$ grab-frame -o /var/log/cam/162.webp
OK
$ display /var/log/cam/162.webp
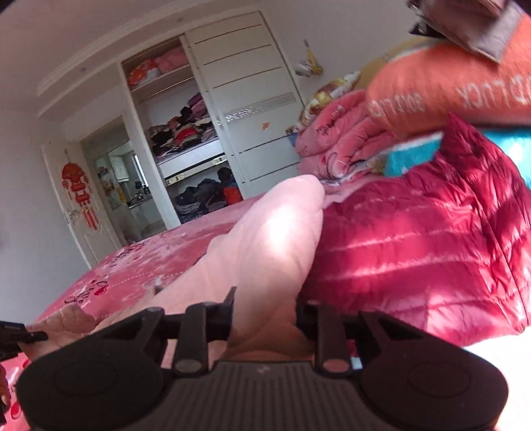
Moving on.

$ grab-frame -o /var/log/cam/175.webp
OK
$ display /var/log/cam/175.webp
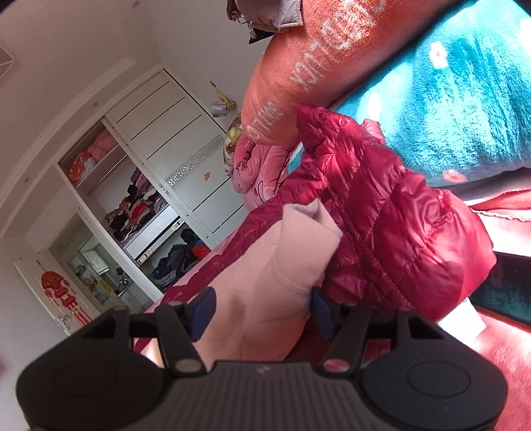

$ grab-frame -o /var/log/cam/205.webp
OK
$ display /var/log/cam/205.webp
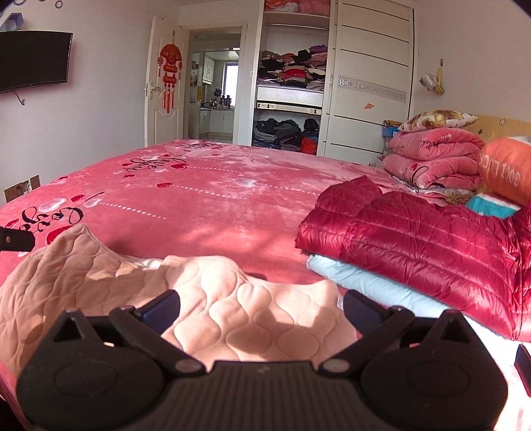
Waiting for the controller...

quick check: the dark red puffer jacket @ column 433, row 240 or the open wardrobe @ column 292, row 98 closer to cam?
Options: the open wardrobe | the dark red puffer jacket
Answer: the dark red puffer jacket
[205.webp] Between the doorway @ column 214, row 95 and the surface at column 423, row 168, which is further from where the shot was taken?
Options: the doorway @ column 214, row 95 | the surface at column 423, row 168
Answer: the doorway @ column 214, row 95
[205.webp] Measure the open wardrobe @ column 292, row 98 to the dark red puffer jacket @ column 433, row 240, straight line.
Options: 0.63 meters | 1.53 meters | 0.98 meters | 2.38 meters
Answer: 2.38 meters
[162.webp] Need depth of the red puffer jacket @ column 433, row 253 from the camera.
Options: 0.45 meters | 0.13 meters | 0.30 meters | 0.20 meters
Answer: 0.20 meters
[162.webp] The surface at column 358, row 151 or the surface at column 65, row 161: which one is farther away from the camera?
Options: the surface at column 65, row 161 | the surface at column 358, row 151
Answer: the surface at column 65, row 161
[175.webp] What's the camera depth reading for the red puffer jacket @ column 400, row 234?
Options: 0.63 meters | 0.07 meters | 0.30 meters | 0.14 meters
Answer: 0.14 meters
